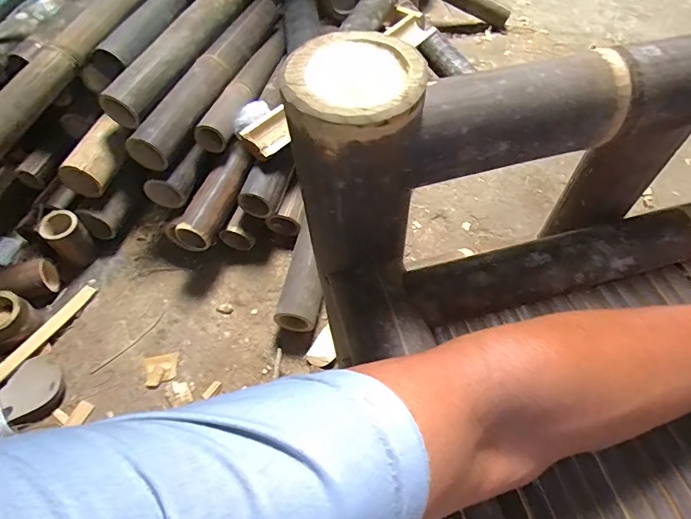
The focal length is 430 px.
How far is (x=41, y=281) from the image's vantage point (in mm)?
684

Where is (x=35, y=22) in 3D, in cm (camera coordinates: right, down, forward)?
(-51.1, -39.2, 70.8)

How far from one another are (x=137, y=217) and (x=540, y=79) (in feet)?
2.279

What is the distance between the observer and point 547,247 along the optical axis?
34.4 cm

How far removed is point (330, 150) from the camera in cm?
22.8

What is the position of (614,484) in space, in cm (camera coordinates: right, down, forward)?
(16.7, 13.8, 26.5)

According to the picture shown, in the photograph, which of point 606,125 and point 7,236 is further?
point 7,236

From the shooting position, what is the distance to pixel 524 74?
25.6 centimetres

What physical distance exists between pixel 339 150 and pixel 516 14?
4.051ft

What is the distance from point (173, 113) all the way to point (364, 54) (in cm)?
54.0

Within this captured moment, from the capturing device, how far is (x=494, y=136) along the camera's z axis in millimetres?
254

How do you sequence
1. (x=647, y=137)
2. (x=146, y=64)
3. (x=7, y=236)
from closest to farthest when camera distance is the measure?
(x=647, y=137) < (x=146, y=64) < (x=7, y=236)

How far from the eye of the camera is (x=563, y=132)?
0.266 meters

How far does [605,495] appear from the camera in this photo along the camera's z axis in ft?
0.859

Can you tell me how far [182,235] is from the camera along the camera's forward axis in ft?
2.207

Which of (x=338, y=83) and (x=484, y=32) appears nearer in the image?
(x=338, y=83)

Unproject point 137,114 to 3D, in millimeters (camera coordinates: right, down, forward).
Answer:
(-331, -232, 686)

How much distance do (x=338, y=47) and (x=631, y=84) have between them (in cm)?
18.4

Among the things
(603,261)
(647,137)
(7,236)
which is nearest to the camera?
(647,137)

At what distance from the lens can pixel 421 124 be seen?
246 mm

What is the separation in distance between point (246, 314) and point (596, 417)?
1.882 feet

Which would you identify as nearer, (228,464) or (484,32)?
(228,464)

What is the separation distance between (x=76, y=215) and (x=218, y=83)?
32.2 centimetres
